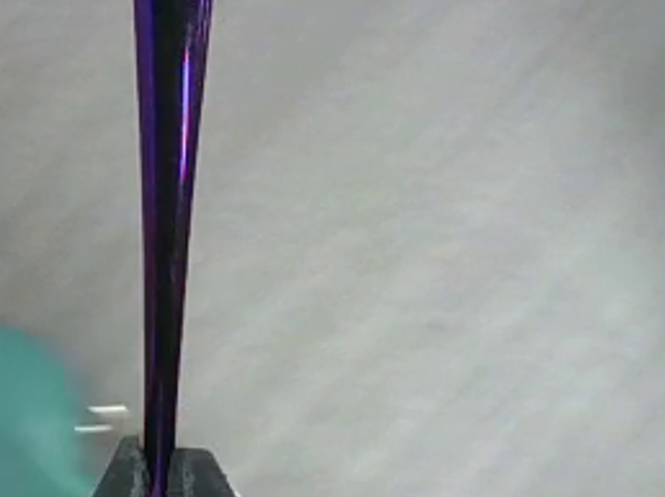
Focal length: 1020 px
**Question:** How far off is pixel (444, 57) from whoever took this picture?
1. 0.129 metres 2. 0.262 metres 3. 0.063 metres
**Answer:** 2.

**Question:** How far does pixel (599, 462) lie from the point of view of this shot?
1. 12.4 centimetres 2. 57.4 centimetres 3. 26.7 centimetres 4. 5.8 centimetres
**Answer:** 3.

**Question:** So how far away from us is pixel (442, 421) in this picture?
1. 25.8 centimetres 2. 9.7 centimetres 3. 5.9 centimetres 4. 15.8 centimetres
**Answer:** 1.

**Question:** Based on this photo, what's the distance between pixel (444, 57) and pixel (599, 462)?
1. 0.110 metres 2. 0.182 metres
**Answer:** 1.

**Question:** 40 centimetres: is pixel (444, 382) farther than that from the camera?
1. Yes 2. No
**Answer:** 2.

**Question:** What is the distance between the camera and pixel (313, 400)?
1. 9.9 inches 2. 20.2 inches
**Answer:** 1.

